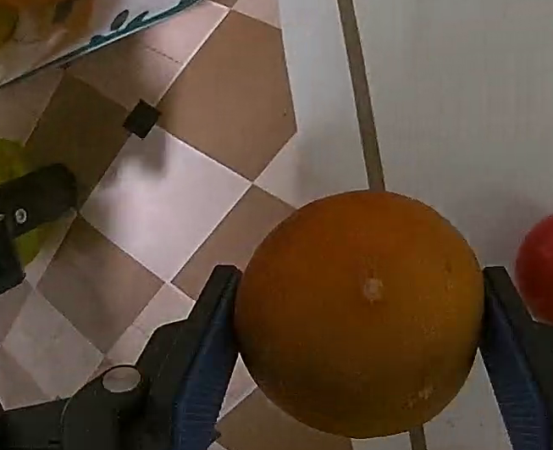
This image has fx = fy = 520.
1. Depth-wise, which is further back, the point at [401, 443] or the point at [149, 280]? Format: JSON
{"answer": "point at [149, 280]"}
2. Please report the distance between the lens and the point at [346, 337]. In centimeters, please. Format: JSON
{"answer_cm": 9.4}
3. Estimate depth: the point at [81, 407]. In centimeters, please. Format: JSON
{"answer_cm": 7.7}
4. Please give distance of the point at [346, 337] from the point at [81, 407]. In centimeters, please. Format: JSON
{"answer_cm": 4.8}
